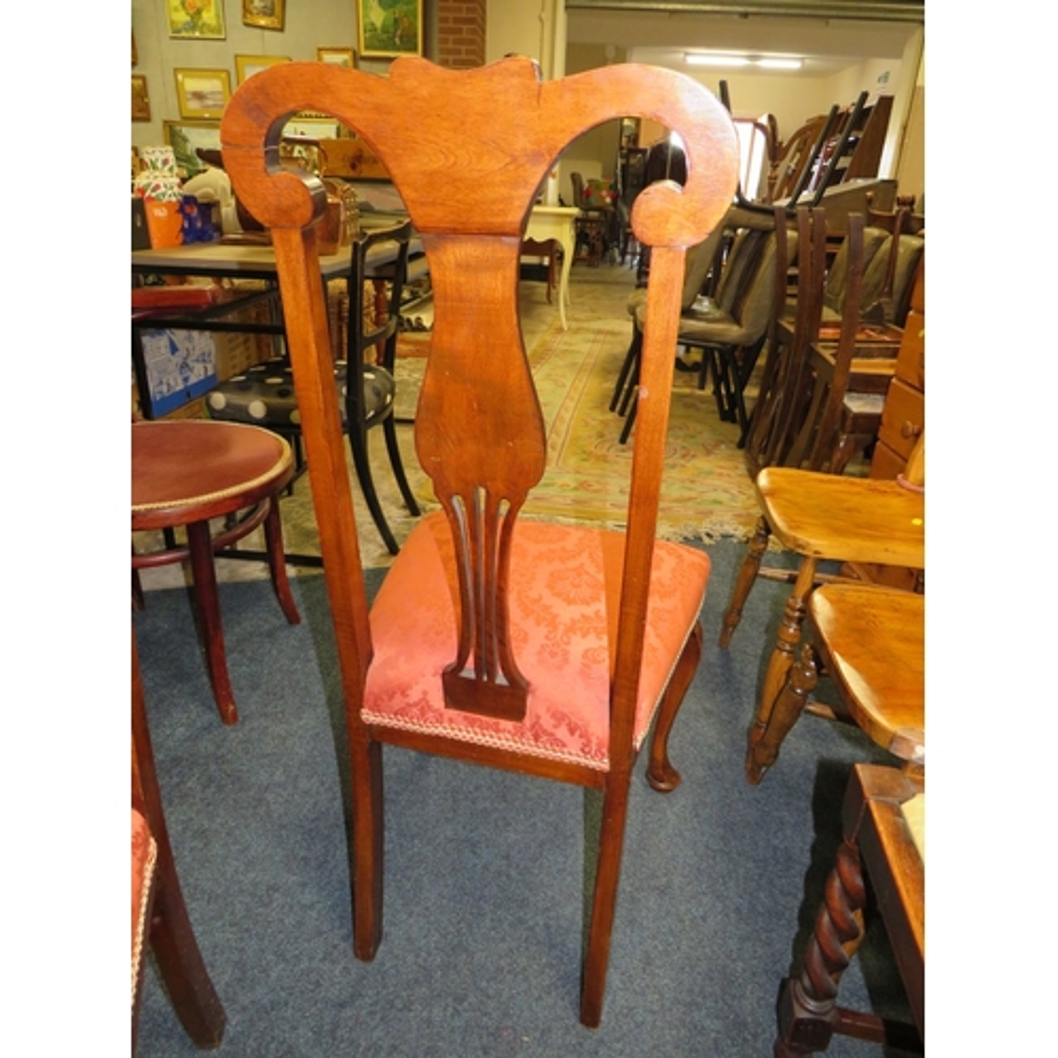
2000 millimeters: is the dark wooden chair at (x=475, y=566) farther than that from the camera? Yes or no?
No
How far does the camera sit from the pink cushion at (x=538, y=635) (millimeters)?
1110 millimeters
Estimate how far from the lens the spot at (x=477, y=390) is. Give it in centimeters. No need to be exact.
89 centimeters
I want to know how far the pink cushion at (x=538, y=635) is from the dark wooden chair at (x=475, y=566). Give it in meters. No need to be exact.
0.17 meters
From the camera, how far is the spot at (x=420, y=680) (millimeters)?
1097 millimeters
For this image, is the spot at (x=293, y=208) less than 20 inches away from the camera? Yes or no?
No
